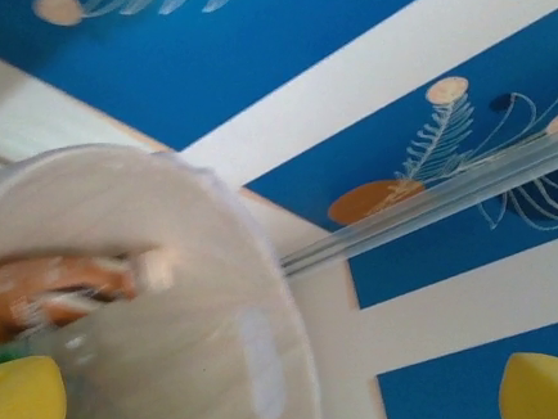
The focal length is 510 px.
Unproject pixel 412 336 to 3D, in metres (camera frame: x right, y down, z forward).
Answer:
(0.213, 0.203, 0.820)

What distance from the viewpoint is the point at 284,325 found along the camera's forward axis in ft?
1.275

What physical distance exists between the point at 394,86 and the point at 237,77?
0.627ft

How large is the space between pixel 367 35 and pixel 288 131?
166 mm

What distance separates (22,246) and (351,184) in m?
0.527

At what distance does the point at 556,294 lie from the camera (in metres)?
0.716

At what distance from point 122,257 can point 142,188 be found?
0.076m

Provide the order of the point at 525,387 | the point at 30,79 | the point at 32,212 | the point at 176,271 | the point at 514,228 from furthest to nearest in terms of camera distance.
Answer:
the point at 514,228
the point at 30,79
the point at 176,271
the point at 32,212
the point at 525,387

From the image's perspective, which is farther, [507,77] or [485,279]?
[485,279]

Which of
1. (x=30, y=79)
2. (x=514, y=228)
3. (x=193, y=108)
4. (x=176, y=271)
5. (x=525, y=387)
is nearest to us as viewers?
(x=525, y=387)

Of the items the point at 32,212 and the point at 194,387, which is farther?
the point at 194,387

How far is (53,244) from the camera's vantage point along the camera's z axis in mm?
366

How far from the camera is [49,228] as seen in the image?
0.345m

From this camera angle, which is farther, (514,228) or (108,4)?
(514,228)

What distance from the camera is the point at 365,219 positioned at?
0.893 meters

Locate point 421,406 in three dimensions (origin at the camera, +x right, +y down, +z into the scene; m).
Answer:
(0.216, 0.300, 0.777)

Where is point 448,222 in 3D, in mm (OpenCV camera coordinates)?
(279, 22, 839)

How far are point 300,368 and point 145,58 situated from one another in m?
0.332

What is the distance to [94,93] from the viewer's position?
52.8cm

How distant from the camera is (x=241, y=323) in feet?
1.324

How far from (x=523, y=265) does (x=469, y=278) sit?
0.265ft

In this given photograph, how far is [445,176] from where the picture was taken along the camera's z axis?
0.808 m

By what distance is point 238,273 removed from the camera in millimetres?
397
